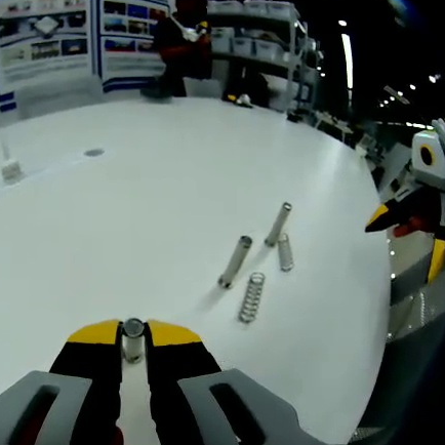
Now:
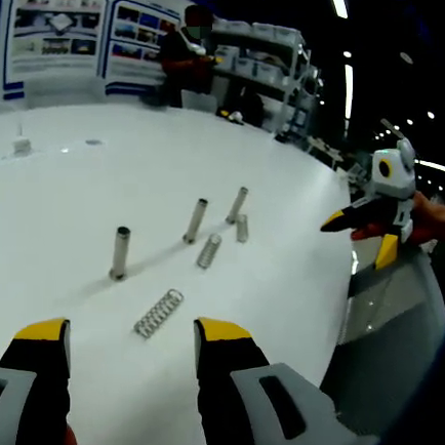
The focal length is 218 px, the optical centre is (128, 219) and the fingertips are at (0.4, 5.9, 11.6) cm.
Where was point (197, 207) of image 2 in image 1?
[238, 248]
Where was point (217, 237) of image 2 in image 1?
[259, 275]
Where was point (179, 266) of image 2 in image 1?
[218, 325]
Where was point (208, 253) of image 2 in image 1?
[252, 299]
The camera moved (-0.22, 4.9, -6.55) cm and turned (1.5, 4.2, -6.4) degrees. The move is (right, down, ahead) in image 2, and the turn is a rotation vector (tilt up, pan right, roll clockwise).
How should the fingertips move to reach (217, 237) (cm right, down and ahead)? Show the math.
Same point in image 1: (259, 275)
Lens distortion: too large to triangulate
Depth ≈ 24.9 cm
Right of the camera ≈ 10.9 cm
Down from the camera ≈ 2.2 cm
From the fingertips = (right, down, depth) - fingertips = (10.9, 2.2, 24.9) - (0.4, 5.9, 11.6) = (10.5, -3.7, 13.3) cm
Between the fingers? no
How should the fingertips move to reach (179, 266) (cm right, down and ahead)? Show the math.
Same point in image 1: (218, 325)
Lens distortion: too large to triangulate
Depth ≈ 22.4 cm
Right of the camera ≈ 5.5 cm
Down from the camera ≈ 5.0 cm
From the fingertips = (right, down, depth) - fingertips = (5.5, 5.0, 22.4) - (0.4, 5.9, 11.6) = (5.1, -0.9, 10.8) cm
Between the fingers? no
